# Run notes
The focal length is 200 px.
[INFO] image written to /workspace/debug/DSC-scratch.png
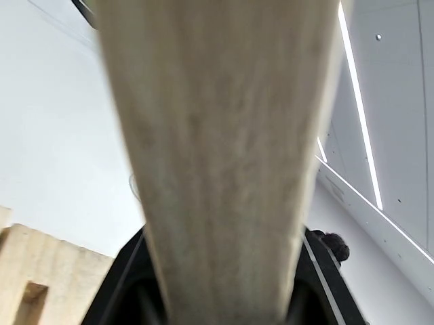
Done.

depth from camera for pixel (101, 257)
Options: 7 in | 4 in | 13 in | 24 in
7 in
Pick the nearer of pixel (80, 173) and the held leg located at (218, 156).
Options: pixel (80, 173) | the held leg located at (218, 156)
the held leg located at (218, 156)
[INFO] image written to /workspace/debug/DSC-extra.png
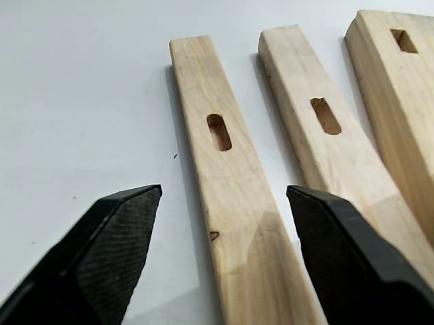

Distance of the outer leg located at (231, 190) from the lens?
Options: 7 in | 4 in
4 in
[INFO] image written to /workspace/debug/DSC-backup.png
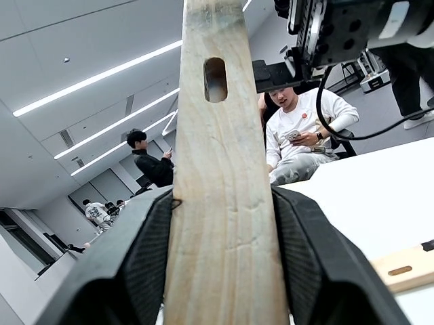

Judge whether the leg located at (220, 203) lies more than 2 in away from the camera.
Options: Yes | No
Yes
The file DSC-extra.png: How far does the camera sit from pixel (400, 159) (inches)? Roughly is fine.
5 in
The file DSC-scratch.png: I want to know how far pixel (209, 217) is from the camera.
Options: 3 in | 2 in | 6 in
2 in
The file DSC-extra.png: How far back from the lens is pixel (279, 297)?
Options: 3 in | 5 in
3 in
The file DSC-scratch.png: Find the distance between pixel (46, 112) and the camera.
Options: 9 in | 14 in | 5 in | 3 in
9 in
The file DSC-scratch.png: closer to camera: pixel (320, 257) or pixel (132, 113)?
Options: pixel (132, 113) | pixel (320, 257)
pixel (132, 113)
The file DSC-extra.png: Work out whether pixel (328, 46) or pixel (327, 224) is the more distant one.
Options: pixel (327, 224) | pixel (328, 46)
pixel (328, 46)
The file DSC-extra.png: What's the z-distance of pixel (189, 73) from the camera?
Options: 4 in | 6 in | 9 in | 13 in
6 in
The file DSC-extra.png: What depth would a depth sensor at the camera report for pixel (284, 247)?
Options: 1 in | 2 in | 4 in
4 in
